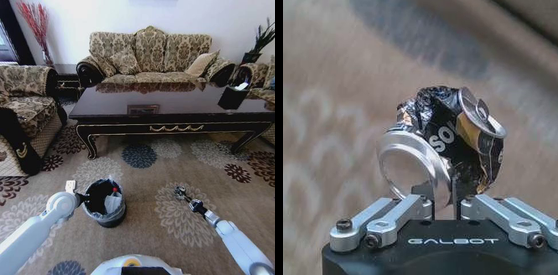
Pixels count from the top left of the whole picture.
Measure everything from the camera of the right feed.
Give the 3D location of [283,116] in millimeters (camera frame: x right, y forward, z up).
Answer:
(-130, 311, 20)

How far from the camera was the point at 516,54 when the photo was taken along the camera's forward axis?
1.014 meters

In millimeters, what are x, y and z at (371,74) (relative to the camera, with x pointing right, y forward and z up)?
(-68, 454, 88)

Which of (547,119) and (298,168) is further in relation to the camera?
(547,119)

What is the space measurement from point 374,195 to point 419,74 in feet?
0.940

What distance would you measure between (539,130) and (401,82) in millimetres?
296

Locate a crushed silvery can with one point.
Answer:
(450, 138)

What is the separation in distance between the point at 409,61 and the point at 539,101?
36.1 centimetres

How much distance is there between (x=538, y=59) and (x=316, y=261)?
110.1cm

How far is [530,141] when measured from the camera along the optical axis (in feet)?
1.850

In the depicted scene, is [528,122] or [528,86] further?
[528,86]

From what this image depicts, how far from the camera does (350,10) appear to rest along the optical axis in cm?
59.8

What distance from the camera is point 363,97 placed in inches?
15.89

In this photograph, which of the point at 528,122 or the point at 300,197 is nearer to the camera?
the point at 300,197

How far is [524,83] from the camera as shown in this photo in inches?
32.29

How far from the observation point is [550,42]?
160.1cm

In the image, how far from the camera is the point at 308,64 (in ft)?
1.300

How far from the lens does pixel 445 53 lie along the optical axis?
2.246ft
